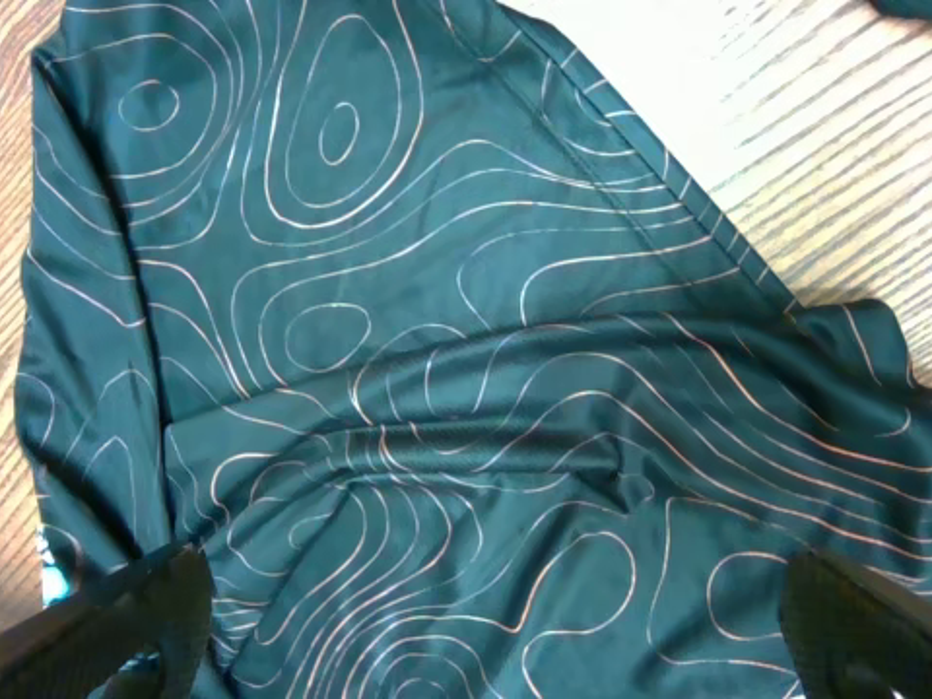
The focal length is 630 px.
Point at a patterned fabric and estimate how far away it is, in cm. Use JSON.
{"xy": [430, 367], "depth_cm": 26.6}
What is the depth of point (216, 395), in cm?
29.8
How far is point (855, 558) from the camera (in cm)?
24.1
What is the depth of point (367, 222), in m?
0.264
